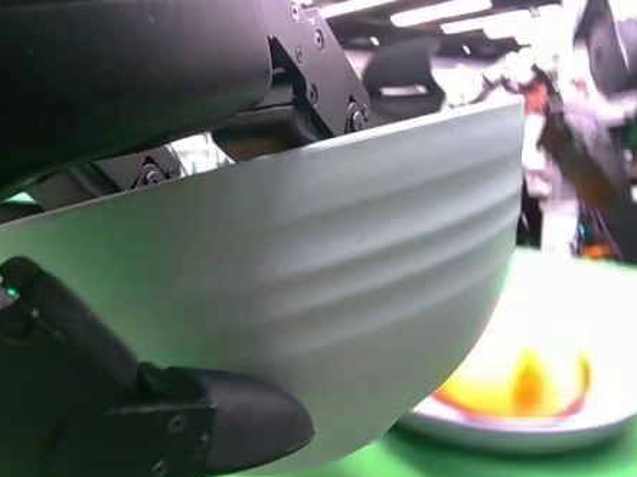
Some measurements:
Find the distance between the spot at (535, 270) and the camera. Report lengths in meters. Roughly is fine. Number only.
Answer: 0.69
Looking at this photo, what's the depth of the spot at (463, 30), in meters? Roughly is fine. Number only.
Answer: 5.09
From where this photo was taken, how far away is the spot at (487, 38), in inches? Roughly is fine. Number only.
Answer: 199
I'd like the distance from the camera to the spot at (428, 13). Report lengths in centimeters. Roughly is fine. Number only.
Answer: 516
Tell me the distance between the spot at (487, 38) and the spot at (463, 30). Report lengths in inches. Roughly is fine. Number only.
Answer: 9
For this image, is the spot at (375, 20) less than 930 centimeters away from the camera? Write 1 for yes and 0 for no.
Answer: 1
